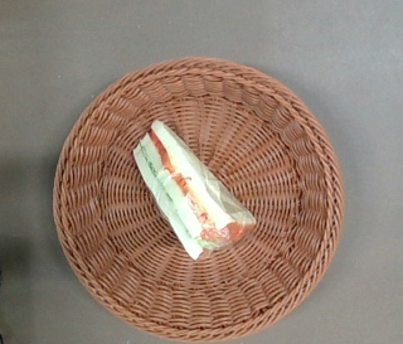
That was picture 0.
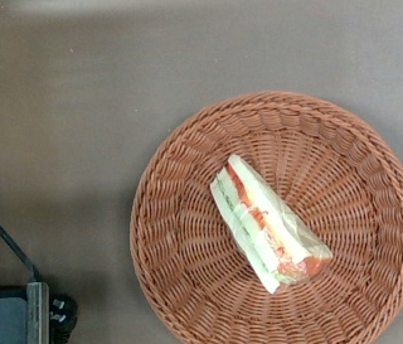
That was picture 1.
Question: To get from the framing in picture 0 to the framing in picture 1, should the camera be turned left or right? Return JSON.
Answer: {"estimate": "left"}

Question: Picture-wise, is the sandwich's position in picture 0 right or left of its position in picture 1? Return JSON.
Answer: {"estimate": "left"}

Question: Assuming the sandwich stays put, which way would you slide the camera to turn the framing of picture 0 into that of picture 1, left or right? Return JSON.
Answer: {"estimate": "left"}

